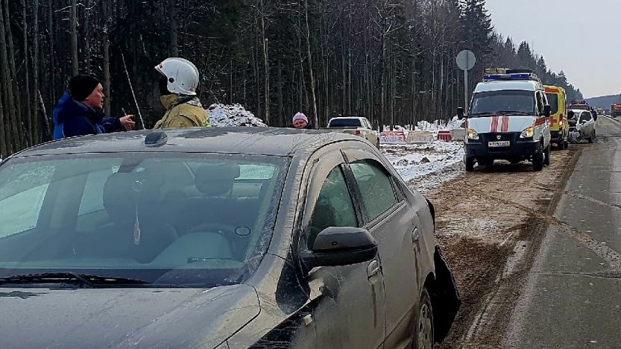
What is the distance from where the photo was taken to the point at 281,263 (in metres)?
3.42

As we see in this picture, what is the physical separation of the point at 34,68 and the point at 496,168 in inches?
851

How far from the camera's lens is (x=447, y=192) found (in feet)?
57.7

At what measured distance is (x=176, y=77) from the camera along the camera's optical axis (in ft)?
25.2

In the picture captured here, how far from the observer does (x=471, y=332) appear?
21.8 ft

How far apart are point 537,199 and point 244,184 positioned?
13.1m

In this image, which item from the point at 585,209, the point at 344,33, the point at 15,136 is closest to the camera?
the point at 585,209

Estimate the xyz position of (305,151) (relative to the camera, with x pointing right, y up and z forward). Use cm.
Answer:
(-2, 11, 418)

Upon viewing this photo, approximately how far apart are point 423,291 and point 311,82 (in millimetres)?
45256

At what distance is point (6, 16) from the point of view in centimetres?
3218

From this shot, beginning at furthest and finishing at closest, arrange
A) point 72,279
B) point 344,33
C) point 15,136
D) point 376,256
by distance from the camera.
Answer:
point 344,33 → point 15,136 → point 376,256 → point 72,279

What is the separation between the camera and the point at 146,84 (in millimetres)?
46730

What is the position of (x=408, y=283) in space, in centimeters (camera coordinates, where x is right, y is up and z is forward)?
(55, -60, 485)

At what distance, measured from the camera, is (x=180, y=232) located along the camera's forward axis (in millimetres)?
3707

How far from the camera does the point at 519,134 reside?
74.1 ft

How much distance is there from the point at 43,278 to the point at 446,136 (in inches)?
1389

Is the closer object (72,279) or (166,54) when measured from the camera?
(72,279)

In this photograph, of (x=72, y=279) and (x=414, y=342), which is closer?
(x=72, y=279)

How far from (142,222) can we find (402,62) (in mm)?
76241

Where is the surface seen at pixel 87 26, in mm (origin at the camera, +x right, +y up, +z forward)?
(-10312, 6931, 43685)

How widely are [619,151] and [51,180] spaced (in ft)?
99.8

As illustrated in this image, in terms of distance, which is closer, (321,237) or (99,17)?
(321,237)

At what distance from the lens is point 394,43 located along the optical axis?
7466 centimetres
